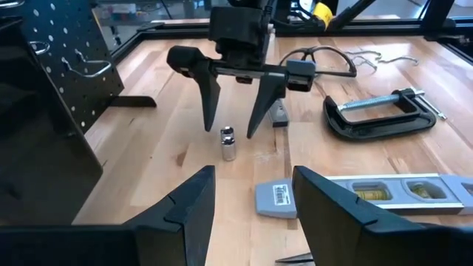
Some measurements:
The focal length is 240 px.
Question: How far are the fingers' ends from the sockets @ column 228, row 144?
A. 0.178 m
B. 0.115 m
Answer: A

